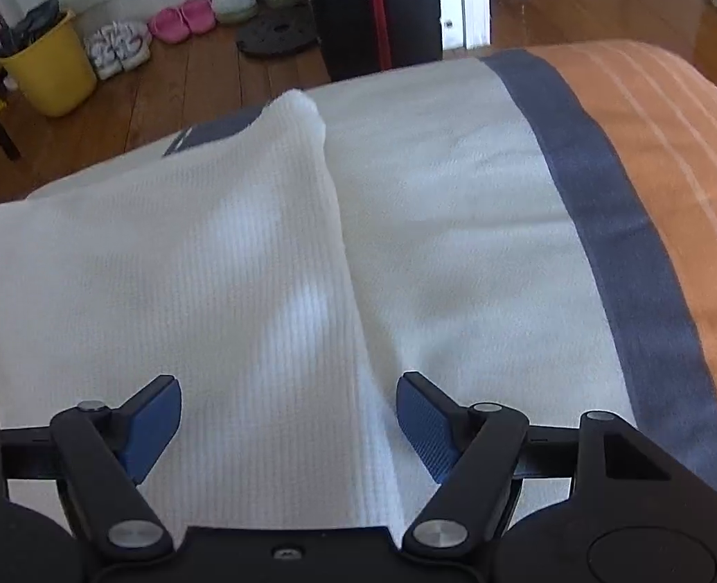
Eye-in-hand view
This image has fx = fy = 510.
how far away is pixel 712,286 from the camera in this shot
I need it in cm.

16 cm

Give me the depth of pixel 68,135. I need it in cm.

107 cm

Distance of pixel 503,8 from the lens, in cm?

113 cm

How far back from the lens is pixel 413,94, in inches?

10 in

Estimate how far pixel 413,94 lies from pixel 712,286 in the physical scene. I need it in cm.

16 cm

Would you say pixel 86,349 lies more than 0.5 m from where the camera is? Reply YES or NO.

NO

